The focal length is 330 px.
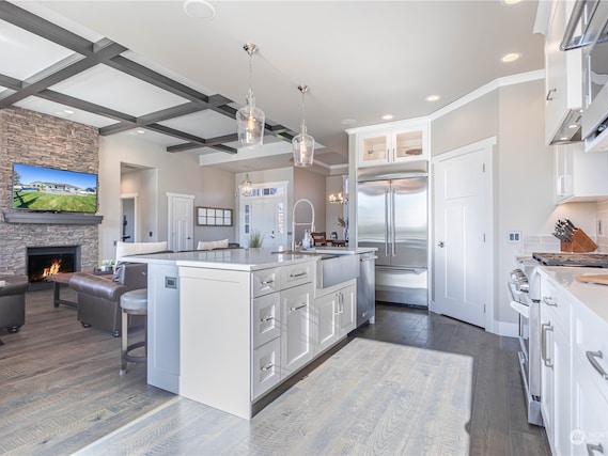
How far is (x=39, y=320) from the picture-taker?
158 inches

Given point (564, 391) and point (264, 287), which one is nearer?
point (564, 391)

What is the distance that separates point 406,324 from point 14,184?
21.4 ft

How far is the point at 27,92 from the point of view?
4.62m

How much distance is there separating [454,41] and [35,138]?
6.67 meters

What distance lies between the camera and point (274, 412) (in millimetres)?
1995

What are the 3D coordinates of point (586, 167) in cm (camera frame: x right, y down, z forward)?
(204, -44, 237)

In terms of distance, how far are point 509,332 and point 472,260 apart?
88cm

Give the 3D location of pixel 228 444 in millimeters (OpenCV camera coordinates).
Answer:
(-388, 1110, 1694)

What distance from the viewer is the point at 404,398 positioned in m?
2.16

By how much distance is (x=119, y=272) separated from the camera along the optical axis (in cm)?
350

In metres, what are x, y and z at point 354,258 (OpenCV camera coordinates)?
(0.52, 0.32, 3.39)

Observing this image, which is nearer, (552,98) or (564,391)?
(564,391)

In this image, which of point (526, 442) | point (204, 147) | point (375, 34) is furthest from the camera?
point (204, 147)

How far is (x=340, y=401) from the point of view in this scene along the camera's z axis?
84.0 inches

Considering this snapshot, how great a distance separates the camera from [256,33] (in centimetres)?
275

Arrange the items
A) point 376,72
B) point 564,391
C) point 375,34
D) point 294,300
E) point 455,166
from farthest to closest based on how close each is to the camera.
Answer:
1. point 455,166
2. point 376,72
3. point 375,34
4. point 294,300
5. point 564,391

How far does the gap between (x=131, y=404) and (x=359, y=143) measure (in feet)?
14.8

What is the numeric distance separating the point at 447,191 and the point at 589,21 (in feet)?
11.0

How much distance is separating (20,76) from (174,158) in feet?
12.6

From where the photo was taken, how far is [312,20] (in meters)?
2.60

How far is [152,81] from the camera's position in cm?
417

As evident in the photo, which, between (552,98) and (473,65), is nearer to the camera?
(552,98)
